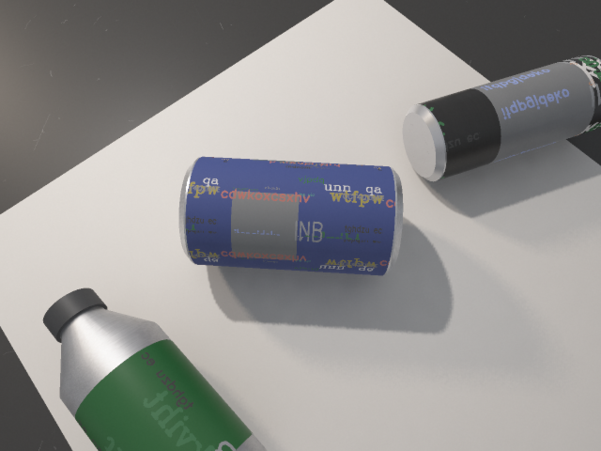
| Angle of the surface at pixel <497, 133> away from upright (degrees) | 46 |
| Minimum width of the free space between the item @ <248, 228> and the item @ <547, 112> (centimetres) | 3.0 |
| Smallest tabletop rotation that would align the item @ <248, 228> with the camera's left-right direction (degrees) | 4 |
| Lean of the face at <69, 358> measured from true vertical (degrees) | 52 |
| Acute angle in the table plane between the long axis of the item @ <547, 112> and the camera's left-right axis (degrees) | 19 |
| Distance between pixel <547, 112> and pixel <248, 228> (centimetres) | 20.4 |
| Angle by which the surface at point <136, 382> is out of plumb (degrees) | 72 |
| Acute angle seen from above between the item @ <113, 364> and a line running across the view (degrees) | 45 |
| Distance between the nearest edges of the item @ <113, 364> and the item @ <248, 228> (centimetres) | 3.9 |
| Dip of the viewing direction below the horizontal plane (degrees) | 67 |
